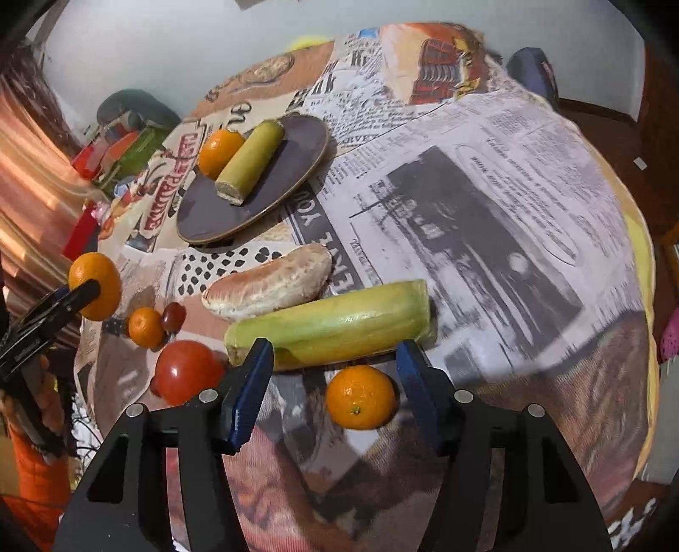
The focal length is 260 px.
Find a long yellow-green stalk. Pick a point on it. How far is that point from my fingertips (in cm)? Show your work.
Where the fingertips would meet: at (333, 353), depth ~ 12.9 cm
Long yellow-green stalk: at (354, 325), depth ~ 12.1 cm
Forward = object depth - fingertip depth = 12.1 - 12.9 = -0.8 cm
Right of the fingertips ~ 1.0 cm
Down from the fingertips ~ -1.6 cm
Total distance = sqrt(forward**2 + right**2 + down**2) = sqrt((-0.8)**2 + 1.0**2 + (-1.6)**2) = 2.0 cm
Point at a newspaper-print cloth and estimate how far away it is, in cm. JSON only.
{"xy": [484, 196], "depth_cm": 16.0}
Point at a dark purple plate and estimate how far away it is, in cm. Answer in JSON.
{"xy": [206, 217], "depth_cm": 25.5}
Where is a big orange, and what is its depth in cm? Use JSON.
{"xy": [359, 395], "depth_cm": 11.4}
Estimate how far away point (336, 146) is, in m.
0.24
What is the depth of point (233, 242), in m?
0.23
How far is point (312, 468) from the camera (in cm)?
11.7
